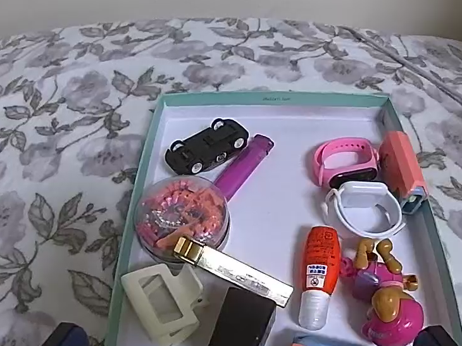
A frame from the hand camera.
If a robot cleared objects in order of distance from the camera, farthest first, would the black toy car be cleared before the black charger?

yes

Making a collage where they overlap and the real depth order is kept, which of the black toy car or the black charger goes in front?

the black charger

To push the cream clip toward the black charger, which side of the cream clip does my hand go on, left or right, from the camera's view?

left

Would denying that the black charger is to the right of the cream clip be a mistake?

yes

